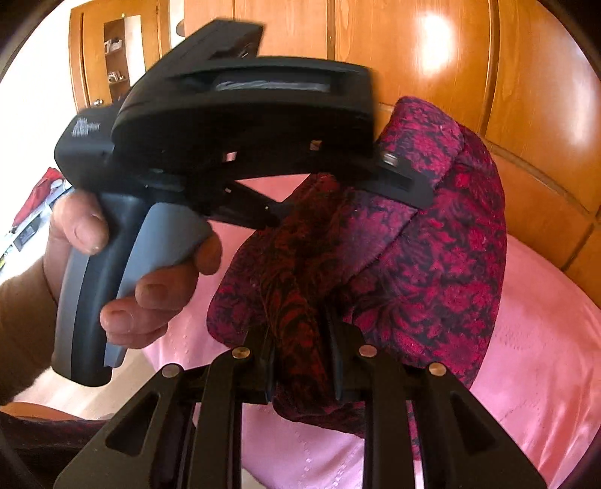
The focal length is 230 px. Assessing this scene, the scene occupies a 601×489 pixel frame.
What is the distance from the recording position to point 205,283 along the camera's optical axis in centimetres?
30.9

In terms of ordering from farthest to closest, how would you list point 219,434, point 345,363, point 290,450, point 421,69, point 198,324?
1. point 421,69
2. point 198,324
3. point 290,450
4. point 345,363
5. point 219,434

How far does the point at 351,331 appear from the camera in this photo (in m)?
0.10

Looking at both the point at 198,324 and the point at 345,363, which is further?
the point at 198,324

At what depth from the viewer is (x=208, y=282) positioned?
1.013 feet

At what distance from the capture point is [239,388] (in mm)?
70

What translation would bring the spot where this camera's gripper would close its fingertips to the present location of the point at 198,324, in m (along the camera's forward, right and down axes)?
(0.141, -0.133, 0.060)

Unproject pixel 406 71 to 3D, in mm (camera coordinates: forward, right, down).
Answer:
(379, 249, -419)

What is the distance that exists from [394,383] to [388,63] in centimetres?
61.5

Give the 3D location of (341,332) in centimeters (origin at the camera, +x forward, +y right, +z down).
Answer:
(9.7, 1.8, 3.6)

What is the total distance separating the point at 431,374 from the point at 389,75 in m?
0.60

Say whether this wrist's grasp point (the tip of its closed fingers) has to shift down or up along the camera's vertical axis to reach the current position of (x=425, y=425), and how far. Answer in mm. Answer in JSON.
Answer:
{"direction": "down", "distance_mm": 23}

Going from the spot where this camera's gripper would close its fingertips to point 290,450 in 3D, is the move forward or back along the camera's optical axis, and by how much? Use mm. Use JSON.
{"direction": "forward", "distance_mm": 46}

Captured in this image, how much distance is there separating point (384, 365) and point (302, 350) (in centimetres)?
3.5

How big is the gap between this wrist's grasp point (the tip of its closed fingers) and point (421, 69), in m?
0.57

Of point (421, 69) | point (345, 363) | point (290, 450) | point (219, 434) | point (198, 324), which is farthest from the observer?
point (421, 69)

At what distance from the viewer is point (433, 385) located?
2.38 inches

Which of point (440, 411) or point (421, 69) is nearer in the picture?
point (440, 411)

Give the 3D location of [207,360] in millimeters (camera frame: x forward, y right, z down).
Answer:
(239, -111, 132)

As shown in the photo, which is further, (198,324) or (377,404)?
(198,324)

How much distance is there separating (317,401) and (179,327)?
0.846ft

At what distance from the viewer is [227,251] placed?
13.86 inches

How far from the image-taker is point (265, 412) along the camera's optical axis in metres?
0.20

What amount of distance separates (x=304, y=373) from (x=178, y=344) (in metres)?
0.25

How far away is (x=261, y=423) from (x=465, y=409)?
0.723 feet

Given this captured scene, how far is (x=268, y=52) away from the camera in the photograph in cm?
52.1

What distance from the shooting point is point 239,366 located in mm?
77
